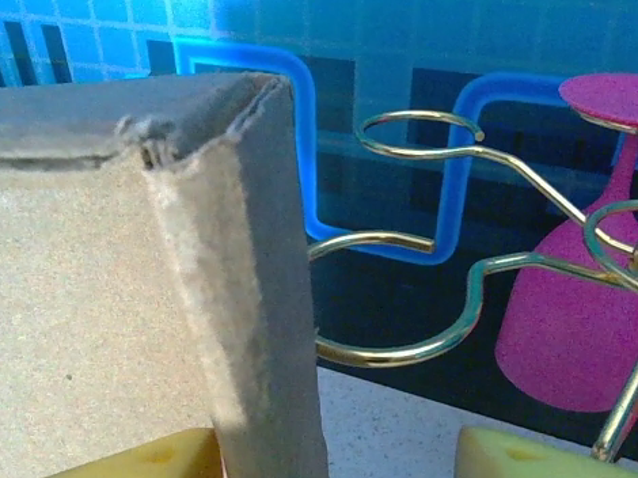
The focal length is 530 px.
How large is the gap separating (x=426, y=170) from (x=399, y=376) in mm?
205

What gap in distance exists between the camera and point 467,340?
434 mm

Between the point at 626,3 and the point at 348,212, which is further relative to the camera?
the point at 348,212

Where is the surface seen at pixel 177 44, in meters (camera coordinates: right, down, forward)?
(-0.108, -0.148, 0.412)

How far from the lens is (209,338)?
72 millimetres

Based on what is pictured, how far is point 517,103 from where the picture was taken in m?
0.33

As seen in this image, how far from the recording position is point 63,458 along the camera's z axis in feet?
0.38

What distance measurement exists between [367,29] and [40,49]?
11.85 inches

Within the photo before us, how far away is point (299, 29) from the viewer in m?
0.37

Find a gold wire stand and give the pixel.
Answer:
[479,293]

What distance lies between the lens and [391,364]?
11.0cm

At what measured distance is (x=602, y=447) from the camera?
0.522ft

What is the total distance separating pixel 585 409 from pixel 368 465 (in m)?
0.19

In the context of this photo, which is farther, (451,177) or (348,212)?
(348,212)

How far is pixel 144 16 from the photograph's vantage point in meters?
0.41

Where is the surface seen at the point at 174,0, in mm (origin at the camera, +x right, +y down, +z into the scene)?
(-106, -174, 395)

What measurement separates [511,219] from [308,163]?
15.6 cm

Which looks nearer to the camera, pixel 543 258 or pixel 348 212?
pixel 543 258
